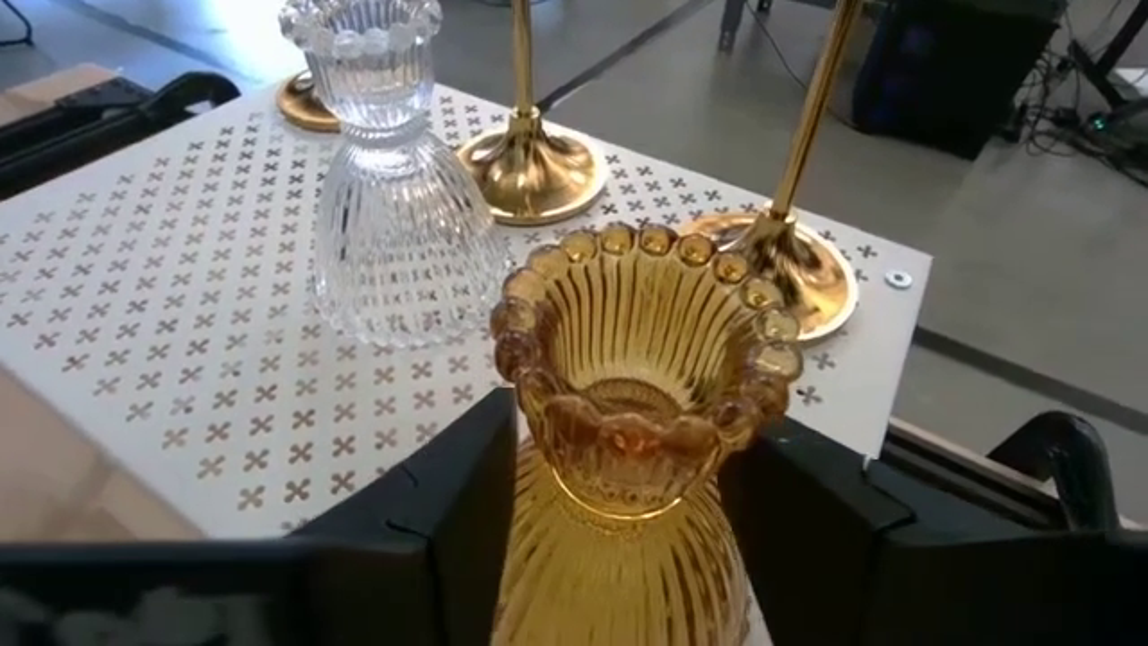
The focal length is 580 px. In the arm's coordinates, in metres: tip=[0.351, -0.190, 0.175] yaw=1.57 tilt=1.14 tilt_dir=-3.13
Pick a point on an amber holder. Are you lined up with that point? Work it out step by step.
Amber holder: at (639, 447)
Going straight down, the gripper lands at: (626, 415)
Error right in the image ≈ -0.002 m
Error up in the image ≈ -0.025 m
Image right, in the arm's axes = (cos(yaw), sin(yaw)) = (cos(1.57), sin(1.57)) = (0.001, 1.000)
Image up, in the arm's axes = (-sin(yaw), cos(yaw)) = (-1.000, 0.001)
Move = error right × image right + error up × image up = -0.002 × (0.001, 1.000) + (-0.025) × (-1.000, 0.001) = (0.025, -0.002) m
Target = tip + move = (0.351, -0.190) + (0.025, -0.002) = (0.376, -0.192) m
Length of the move = √(0.025² + (-0.002)²) = 0.025 m
Lined up (within 0.02 m)? 0.025 ≥ 0.02, so no
